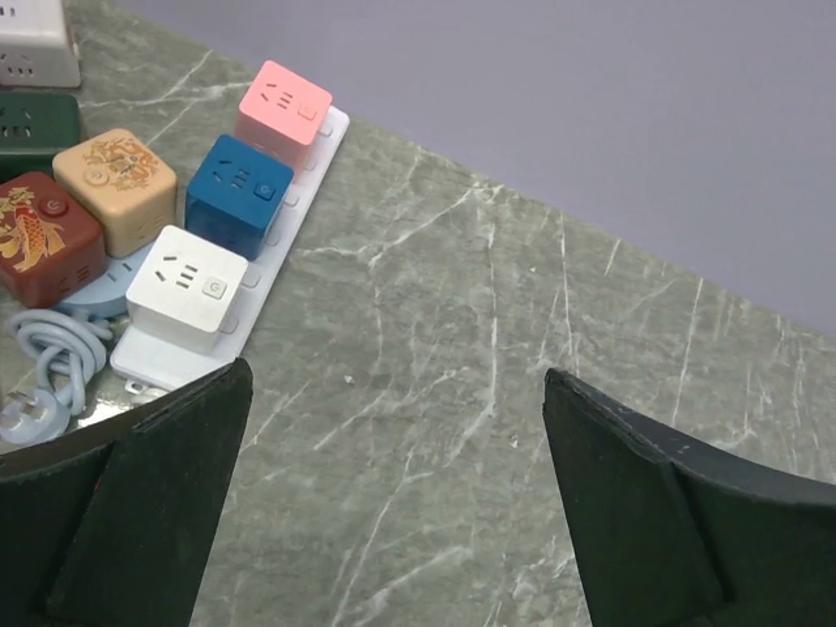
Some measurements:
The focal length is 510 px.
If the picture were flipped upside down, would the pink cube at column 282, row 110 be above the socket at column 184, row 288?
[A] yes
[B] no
[B]
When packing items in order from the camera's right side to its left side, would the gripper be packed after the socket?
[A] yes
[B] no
[B]
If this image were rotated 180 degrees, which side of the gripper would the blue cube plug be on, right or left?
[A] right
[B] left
[A]
